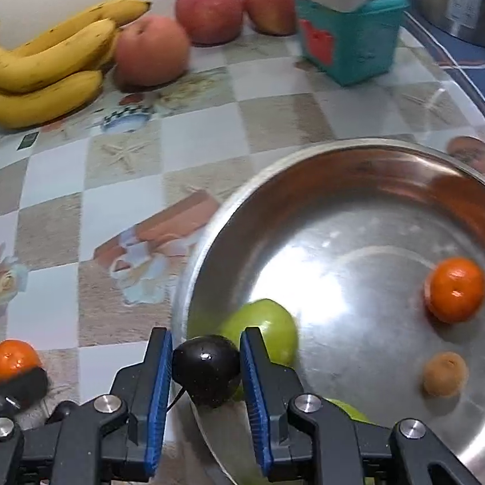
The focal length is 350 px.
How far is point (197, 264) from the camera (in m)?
0.185
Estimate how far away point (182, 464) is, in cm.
16.9
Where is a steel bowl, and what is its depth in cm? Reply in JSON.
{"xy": [338, 233], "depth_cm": 20.7}
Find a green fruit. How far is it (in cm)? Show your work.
Position in the image: (268, 315)
Endpoints: (234, 312), (298, 343)
Apparent span = √((298 − 234)² + (343 − 312)²) = 71 px
Actual span ≈ 3.5 cm
Distance from the camera = focal length × actual span / apparent span = 350 × 3.5 / 71 = 17.3 cm
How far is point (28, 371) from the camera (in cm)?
15.6
